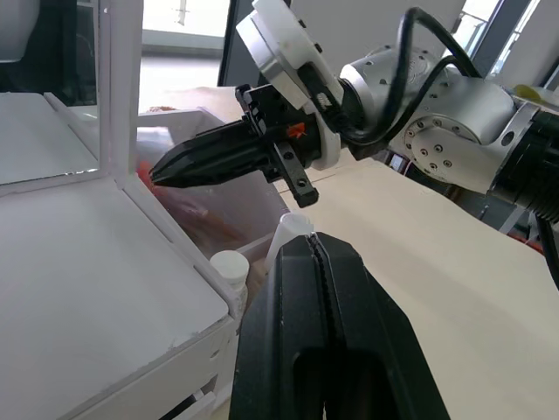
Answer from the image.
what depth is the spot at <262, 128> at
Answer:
About 0.216 m.
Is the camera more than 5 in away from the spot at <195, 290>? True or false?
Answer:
True.
